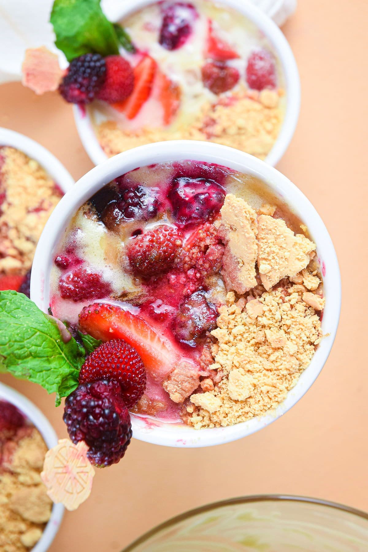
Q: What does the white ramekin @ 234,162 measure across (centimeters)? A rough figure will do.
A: Best guess: 9 centimeters.
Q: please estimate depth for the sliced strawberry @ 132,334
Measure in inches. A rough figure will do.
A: About 9 inches.
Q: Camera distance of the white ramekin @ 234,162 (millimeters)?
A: Close to 236 millimeters.
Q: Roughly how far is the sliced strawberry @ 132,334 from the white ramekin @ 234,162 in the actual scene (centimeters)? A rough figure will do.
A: Somewhere around 6 centimeters.
